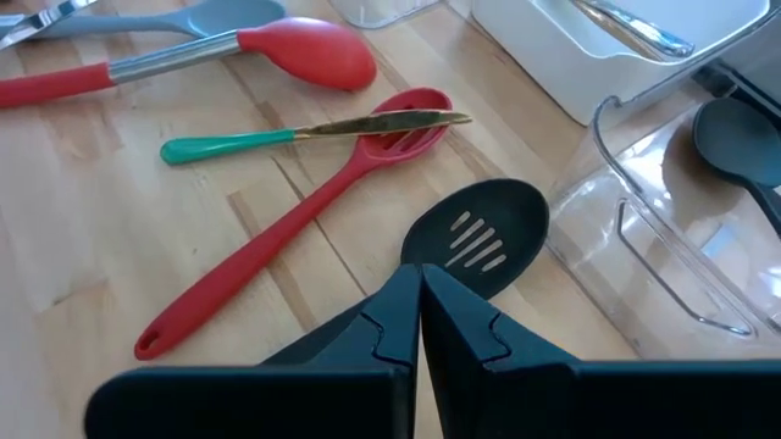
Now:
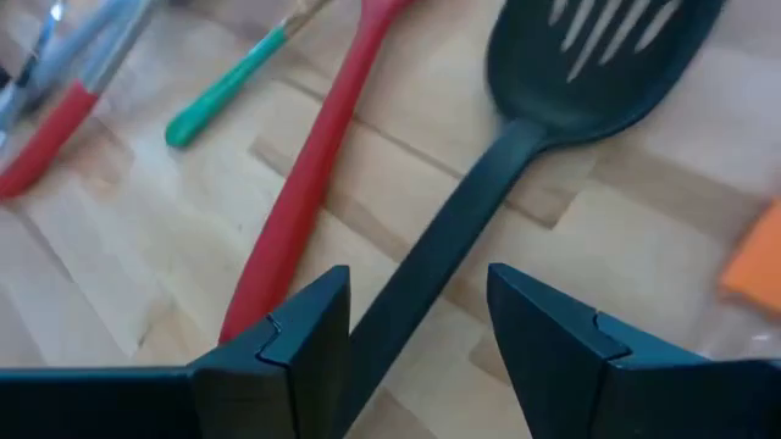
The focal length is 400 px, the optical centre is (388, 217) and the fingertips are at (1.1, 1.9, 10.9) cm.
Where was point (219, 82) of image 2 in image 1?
[228, 137]
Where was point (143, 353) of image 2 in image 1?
[54, 312]
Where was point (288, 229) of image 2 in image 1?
[239, 274]
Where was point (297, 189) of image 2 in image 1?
[257, 250]
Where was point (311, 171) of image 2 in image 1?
[272, 242]
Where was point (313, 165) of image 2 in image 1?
[275, 239]
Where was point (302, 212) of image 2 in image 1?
[253, 267]
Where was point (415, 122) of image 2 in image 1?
[350, 242]
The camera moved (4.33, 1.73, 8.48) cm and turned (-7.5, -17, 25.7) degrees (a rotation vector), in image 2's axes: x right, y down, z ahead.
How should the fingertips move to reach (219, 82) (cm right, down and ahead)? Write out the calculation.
In image 1: (228, 137)
Lens distortion: small
Corrected for the turn = (228, 137) rotated by (7.5, 17, -25.7) degrees = (320, 140)
Shift in x = 320 - 219 = 101 px
Pixels from centre = 320 - 388 = -68 px
Depth = (focal length * move right - pixels from centre * move ahead) / shift = (400 * 4.33 - (-68) * 8.48) / 101 = (1732 - (-576.64)) / 101 = 2308.64 / 101 = 22.9 cm
Right of the camera = (x - centre x) * depth / focal length = (219 - 388) * 22.9 / 400 = -9.7 cm
Down from the camera = (y - centre y) * depth / focal length = (82 - 217) * 22.9 / 400 = -7.7 cm
Offset = (right, down, depth) - fingertips = (-9.7, -7.7, 22.9) - (1.1, 1.9, 10.9) = (-10.8, -9.6, 12.0) cm
Between the fingers? no
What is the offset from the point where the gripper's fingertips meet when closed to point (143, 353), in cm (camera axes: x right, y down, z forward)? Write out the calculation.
In image 1: (54, 312)
Lens distortion: small
Corrected for the turn = (54, 312) rotated by (7.5, 17, -25.7) degrees = (271, 336)
Shift in x = 271 - 143 = 128 px
Pixels from centre = 271 - 388 = -117 px
Depth = (focal length * move right - pixels from centre * move ahead) / shift = (400 * 4.33 - (-117) * 8.48) / 128 = (1732 - (-992.16)) / 128 = 2724.16 / 128 = 21.3 cm
Right of the camera: about -13.3 cm
Down from the camera: about 7.3 cm
Offset = (right, down, depth) - fingertips = (-13.3, 7.3, 21.3) - (1.1, 1.9, 10.9) = (-14.4, 5.4, 10.4) cm
Between the fingers? no
